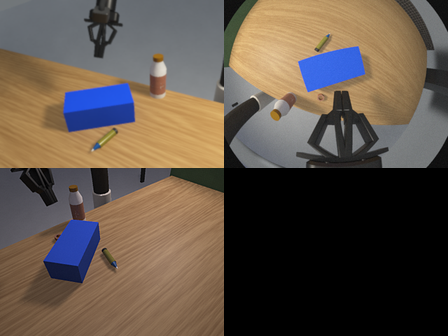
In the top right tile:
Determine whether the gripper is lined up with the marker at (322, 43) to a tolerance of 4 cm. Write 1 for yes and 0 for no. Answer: 0
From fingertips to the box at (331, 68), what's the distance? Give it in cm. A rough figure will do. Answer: 11
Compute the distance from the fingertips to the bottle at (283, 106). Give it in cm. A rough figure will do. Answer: 17
